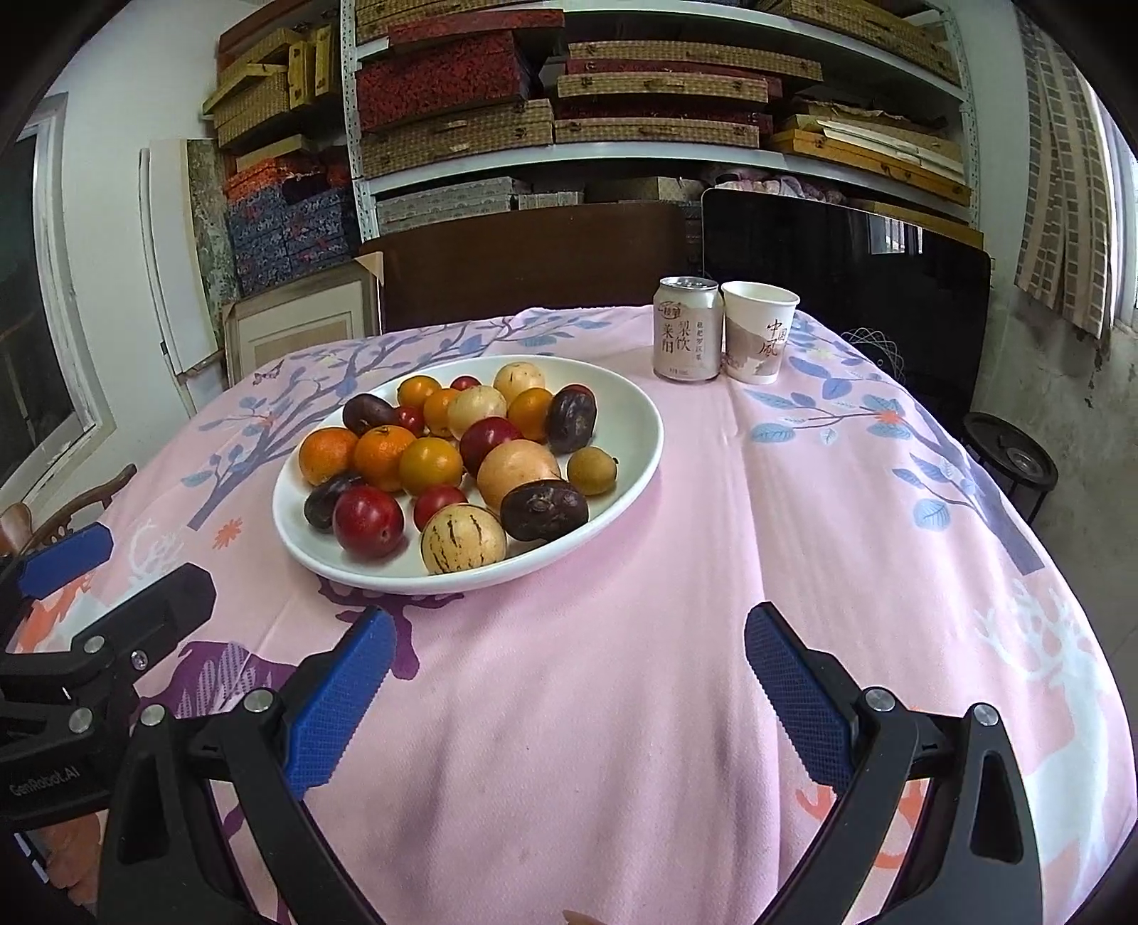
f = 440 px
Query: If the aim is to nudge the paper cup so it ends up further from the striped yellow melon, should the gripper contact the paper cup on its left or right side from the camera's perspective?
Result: left
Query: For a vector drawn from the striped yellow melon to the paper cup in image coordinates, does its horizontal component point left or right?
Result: right
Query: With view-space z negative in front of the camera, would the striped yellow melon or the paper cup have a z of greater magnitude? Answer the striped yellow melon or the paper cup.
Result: the paper cup
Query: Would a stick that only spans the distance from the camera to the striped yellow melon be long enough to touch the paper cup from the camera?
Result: no
